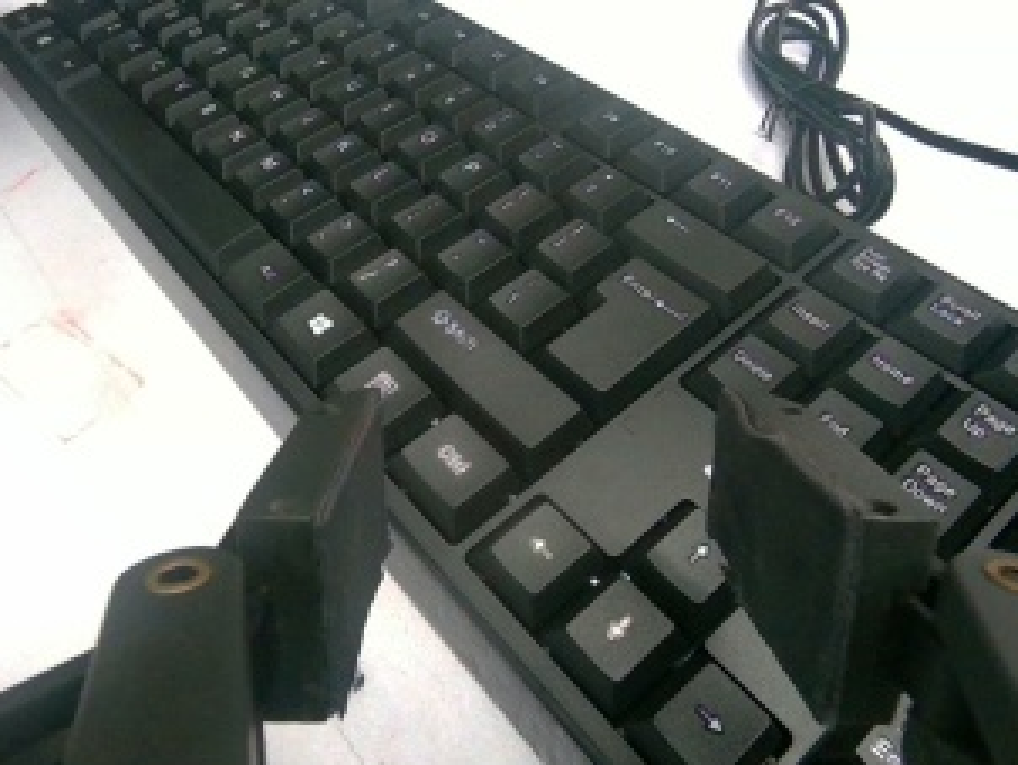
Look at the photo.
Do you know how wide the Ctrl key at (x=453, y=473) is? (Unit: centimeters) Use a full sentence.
The width of the Ctrl key at (x=453, y=473) is 1.8cm.
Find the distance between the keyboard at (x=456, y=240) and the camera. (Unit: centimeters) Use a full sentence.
Measured from the camera, the keyboard at (x=456, y=240) is 17.9cm away.
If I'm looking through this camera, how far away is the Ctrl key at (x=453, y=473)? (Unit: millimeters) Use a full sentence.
From the lens, the Ctrl key at (x=453, y=473) is about 139mm away.
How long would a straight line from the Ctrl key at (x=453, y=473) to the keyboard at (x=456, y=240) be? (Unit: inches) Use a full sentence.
A string stretched from the Ctrl key at (x=453, y=473) to the keyboard at (x=456, y=240) would measure 2.6in.
